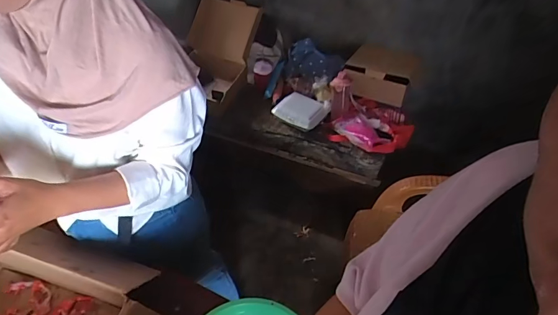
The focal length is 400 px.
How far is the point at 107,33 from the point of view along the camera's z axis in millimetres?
533

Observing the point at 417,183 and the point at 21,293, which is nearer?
the point at 21,293

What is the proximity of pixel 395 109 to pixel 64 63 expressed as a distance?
136.0 centimetres

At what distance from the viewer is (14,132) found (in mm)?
589

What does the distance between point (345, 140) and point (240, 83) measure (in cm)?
51.1

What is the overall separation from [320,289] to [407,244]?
1.279 m

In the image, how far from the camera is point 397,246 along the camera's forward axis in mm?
375

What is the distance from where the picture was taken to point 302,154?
153.9 centimetres

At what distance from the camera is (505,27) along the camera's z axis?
58.84 inches

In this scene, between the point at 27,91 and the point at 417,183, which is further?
the point at 417,183

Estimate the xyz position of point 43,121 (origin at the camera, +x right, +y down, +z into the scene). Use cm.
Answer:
(-33.0, -5.0, 55.5)

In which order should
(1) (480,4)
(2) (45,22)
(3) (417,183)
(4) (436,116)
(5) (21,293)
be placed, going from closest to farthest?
(2) (45,22) → (5) (21,293) → (3) (417,183) → (1) (480,4) → (4) (436,116)

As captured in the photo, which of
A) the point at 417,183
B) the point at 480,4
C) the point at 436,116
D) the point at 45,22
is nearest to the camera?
the point at 45,22

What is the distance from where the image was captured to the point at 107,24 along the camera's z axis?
529mm

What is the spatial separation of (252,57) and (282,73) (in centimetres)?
15.5

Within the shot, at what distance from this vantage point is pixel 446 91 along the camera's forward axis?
166.8 centimetres

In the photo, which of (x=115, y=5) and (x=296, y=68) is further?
(x=296, y=68)

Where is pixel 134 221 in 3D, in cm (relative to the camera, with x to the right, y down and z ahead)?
(-26.1, 11.5, 71.5)

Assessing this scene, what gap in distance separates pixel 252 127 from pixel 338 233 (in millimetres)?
581

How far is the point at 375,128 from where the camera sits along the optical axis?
61.81 inches

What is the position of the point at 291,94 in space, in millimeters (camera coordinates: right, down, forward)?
(53, -260, 1647)

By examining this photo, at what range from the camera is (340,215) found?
1.639m

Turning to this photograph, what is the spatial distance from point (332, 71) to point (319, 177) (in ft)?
1.632
